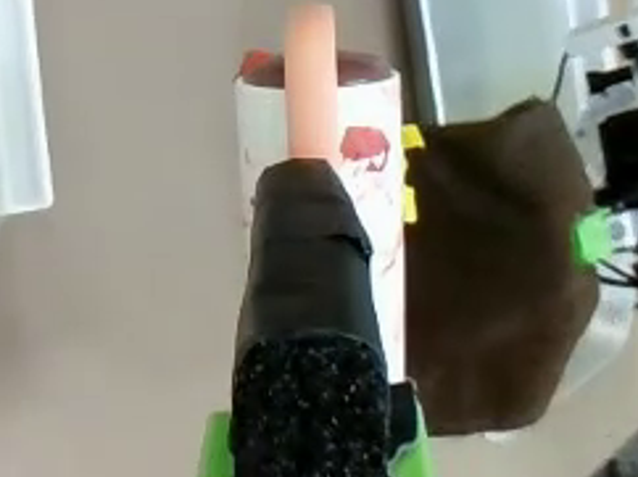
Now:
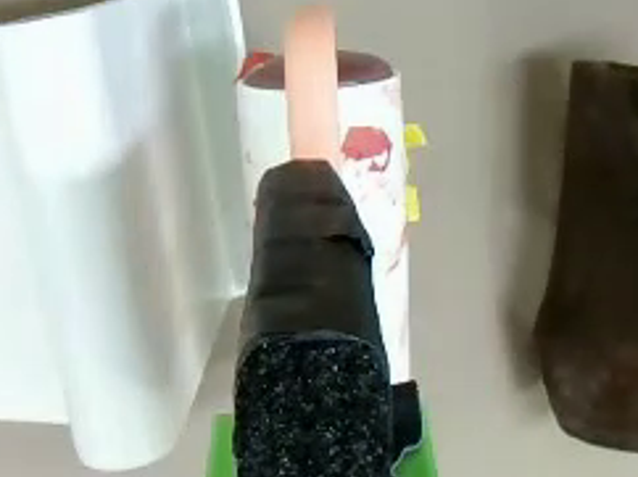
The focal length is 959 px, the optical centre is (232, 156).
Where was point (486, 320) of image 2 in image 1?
[214, 279]
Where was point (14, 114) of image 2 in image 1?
out of view
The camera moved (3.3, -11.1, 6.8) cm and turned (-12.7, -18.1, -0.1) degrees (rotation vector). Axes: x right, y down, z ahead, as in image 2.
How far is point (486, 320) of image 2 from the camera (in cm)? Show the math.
Match in image 1: (214, 279)
Lens distortion: too large to triangulate
Depth by eye ≈ 38.6 cm
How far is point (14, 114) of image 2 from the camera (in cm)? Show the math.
Match in image 1: out of view, so can't triangulate
Depth by eye ≈ 20.4 cm
